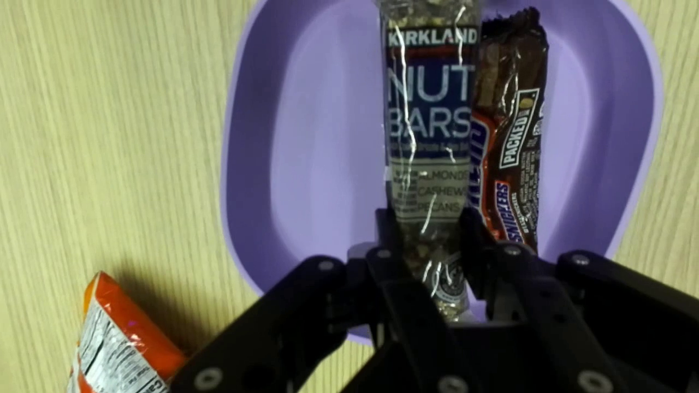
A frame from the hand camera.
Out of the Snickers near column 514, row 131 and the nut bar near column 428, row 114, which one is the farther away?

the Snickers

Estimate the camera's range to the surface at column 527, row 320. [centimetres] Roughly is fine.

9 cm

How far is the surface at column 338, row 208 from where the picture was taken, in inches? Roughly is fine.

9 in

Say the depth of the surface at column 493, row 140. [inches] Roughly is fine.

7 in

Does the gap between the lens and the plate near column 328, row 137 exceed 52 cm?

nope

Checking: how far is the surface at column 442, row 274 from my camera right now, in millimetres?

163 mm

